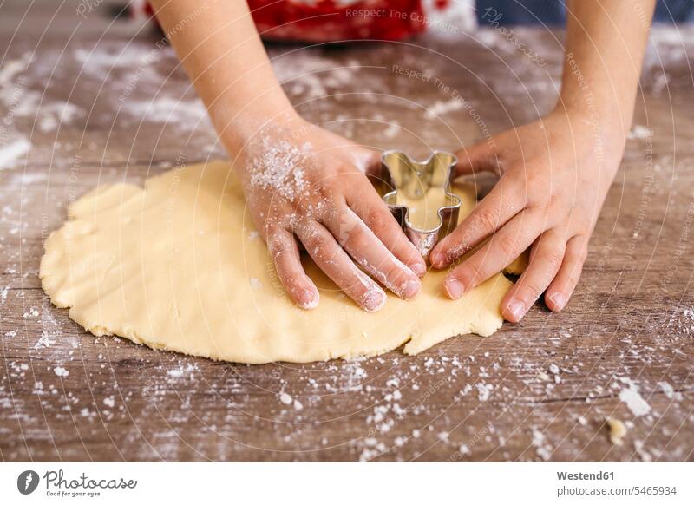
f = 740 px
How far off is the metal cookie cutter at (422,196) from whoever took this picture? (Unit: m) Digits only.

0.469

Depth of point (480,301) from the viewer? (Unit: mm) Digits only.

407

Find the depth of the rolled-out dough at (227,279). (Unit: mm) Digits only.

418

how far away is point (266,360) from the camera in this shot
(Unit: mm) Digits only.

384

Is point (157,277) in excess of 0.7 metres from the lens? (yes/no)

No.

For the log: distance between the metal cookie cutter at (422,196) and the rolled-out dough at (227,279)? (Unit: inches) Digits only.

5.3

